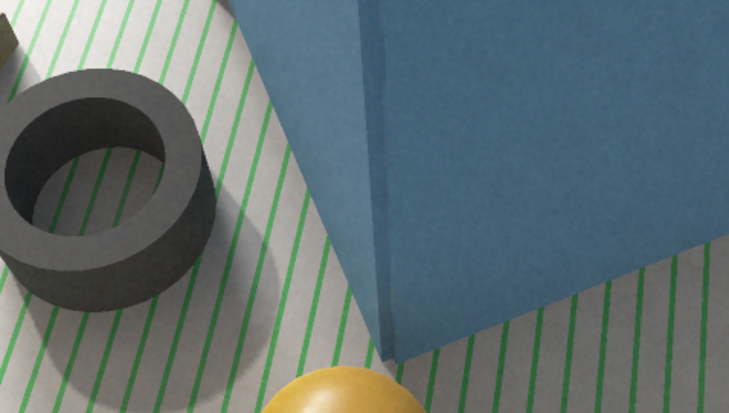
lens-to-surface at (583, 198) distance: 0.480 m.
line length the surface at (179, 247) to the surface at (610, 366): 0.211 m.
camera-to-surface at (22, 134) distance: 0.573 m.
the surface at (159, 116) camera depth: 0.573 m.
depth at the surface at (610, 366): 0.556 m.
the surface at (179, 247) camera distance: 0.564 m.
